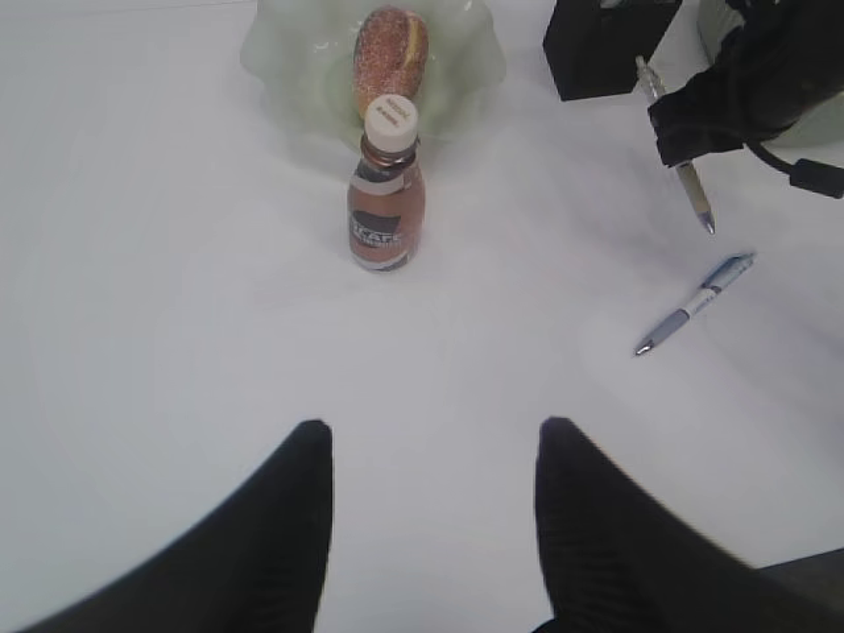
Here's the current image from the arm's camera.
Question: which way to nudge the arm for the bottle, left or right
Answer: Left.

Question: Would the hand remain short of the bottle following a 80 centimeters forward move along its axis?
Answer: No.

